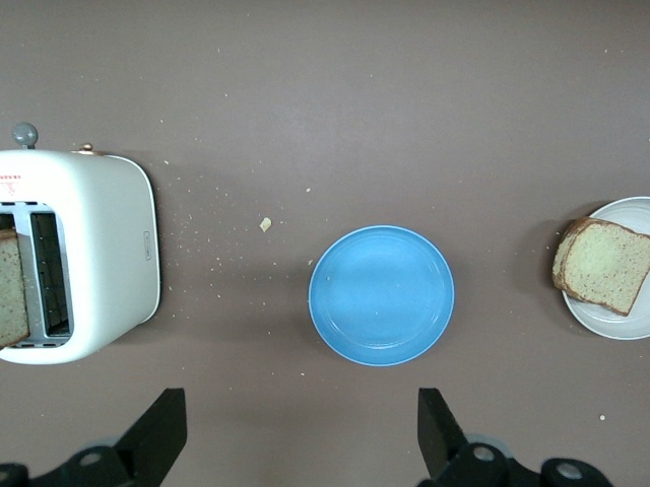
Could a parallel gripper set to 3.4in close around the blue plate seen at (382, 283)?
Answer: no
